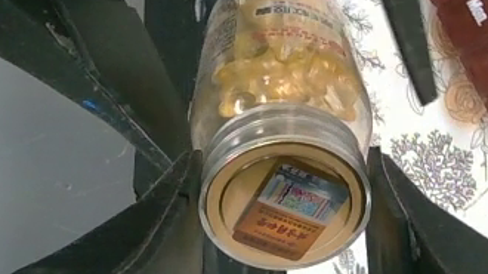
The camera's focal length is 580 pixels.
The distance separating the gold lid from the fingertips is 0.7 inches.
